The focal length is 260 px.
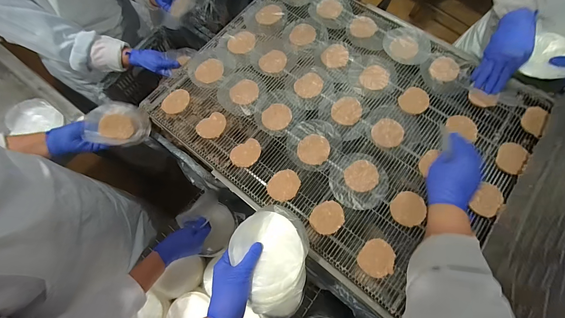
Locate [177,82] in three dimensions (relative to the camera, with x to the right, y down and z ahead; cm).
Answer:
(-27.5, -19.8, 68.5)

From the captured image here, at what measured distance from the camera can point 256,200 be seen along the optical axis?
0.568 meters

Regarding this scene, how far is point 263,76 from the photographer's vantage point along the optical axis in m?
0.662

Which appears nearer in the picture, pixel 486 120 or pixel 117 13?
pixel 486 120

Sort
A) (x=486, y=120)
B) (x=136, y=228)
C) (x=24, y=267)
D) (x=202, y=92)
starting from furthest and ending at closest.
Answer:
(x=202, y=92) > (x=136, y=228) > (x=486, y=120) > (x=24, y=267)

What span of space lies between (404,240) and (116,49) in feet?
2.812

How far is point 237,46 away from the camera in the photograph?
0.700m

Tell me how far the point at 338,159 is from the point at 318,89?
0.186 metres

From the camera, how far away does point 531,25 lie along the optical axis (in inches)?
22.87

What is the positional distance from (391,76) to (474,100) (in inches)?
7.80

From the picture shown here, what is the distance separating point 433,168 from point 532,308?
0.218m

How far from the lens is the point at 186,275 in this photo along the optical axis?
709mm

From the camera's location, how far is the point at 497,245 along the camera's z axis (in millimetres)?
432

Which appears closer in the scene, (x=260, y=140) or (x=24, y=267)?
(x=24, y=267)

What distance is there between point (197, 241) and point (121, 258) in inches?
7.49

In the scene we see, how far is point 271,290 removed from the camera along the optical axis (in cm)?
41.0

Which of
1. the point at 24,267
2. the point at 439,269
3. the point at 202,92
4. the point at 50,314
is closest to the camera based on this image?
the point at 439,269

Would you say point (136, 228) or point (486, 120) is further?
point (136, 228)

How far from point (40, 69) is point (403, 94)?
3.707 feet

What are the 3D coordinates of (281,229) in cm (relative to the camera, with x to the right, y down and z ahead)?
(-0.1, 12.3, 46.0)

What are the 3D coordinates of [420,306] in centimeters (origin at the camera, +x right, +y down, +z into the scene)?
(17.0, 18.1, 32.3)

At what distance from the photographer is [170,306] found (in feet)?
2.266

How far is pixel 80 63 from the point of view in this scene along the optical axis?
71.4 cm
